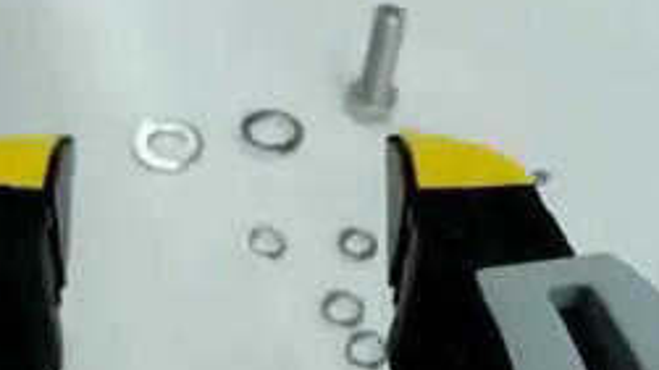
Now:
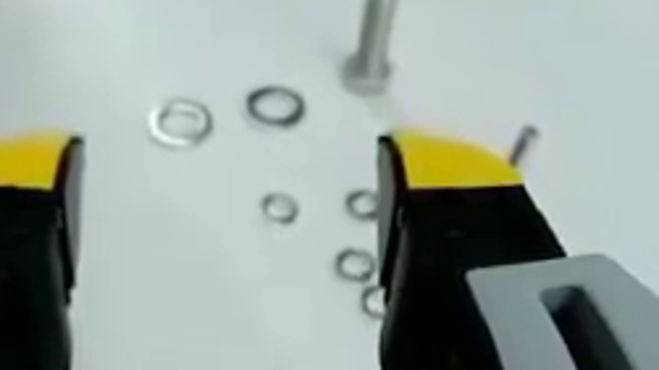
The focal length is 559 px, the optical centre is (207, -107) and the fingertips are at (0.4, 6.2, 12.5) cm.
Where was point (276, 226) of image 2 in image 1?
[264, 261]
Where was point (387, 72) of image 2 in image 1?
[392, 98]
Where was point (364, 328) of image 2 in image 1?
out of view
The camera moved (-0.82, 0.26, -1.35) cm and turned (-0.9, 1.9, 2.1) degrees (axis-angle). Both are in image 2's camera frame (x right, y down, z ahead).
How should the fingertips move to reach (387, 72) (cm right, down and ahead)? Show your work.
Same point in image 1: (392, 98)
Lens distortion: too large to triangulate
Depth by eye ≈ 31.1 cm
Right of the camera ≈ 10.8 cm
Down from the camera ≈ 10.7 cm
Offset = (right, down, depth) − fingertips = (10.8, 10.7, 31.1) − (0.4, 6.2, 12.5) = (10.4, 4.5, 18.6) cm
Between the fingers? no
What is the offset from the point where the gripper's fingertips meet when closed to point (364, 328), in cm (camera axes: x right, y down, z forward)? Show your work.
Same point in image 1: out of view, so can't triangulate
Depth by eye ≈ 16.6 cm
Right of the camera ≈ 6.2 cm
Down from the camera ≈ 17.3 cm
Offset = (right, down, depth) − fingertips = (6.2, 17.3, 16.6) − (0.4, 6.2, 12.5) = (5.8, 11.1, 4.1) cm
Between the fingers? no
